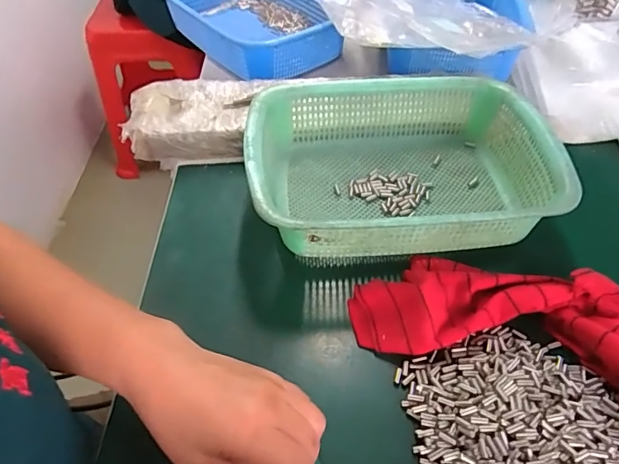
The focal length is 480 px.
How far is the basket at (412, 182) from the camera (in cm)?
48.8
